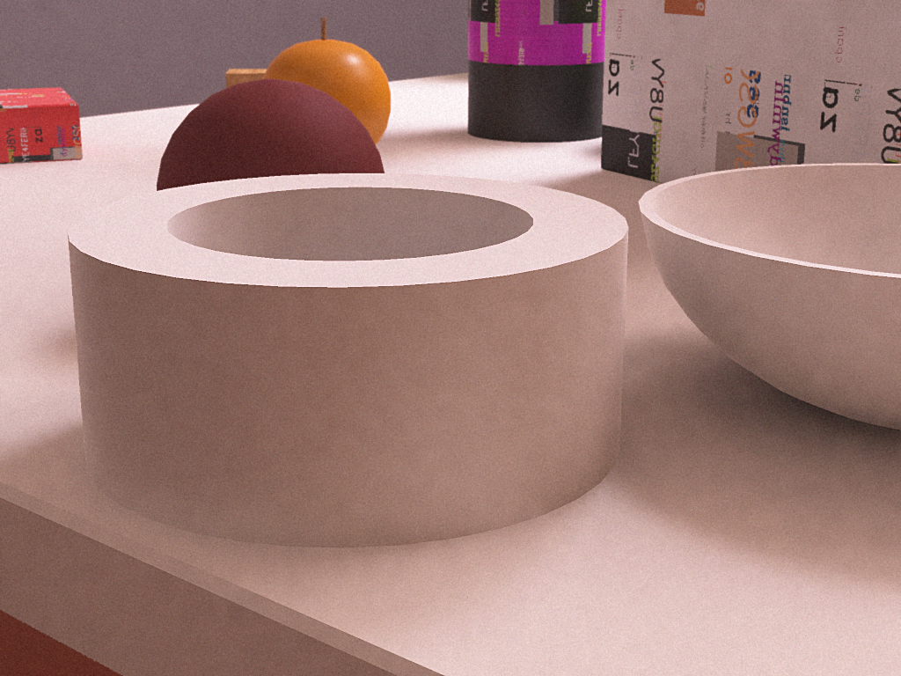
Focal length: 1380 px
In this image, is the surface at (875, 570) over 5 inches away from the camera? Answer yes or no.
Answer:
Yes.
Compared with the surface at (288, 168), is the surface at (498, 464) farther from the camera? Answer yes or no.
Answer:
No.
How far does the camera sit from the surface at (152, 151)?
Answer:
27.1 inches.
